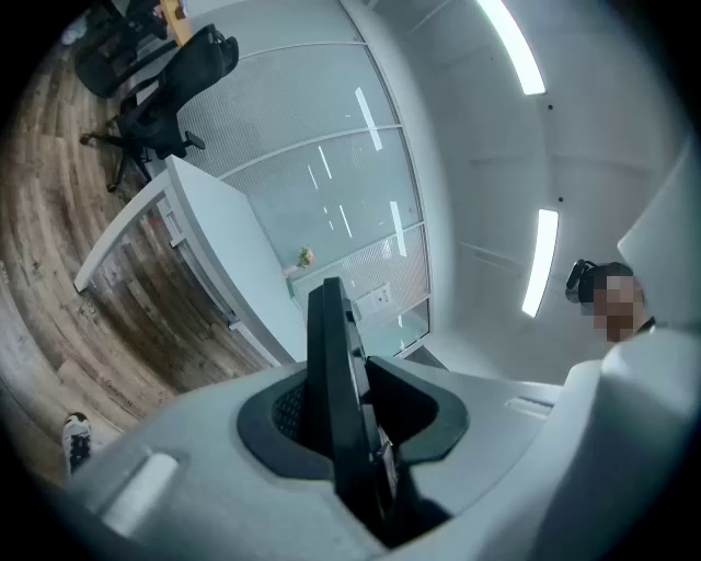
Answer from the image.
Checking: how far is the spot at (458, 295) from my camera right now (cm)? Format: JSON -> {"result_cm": 260.4}
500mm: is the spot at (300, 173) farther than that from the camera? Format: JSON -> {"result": true}
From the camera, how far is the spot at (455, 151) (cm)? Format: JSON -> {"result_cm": 164.1}
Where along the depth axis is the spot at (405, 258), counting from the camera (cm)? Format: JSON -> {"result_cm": 191.8}
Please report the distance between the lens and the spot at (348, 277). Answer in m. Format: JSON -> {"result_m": 1.732}
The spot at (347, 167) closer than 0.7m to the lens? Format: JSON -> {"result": false}
